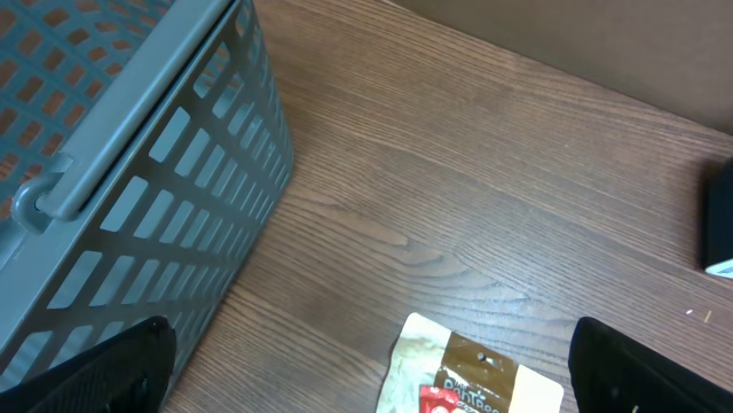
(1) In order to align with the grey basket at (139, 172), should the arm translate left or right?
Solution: Left
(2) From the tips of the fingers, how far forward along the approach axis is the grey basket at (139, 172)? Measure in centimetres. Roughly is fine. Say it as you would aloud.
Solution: Nine centimetres
